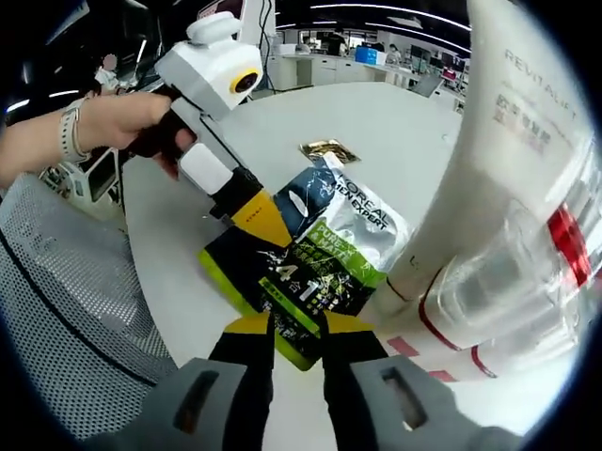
From where the picture was taken, pixel <406, 362> is about 5.1 cm away.
Pixel <319, 67> has a depth from the camera of 220.1 cm.
Of pixel <342, 256> and pixel <178, 215>, nearest the camera position is pixel <342, 256>.
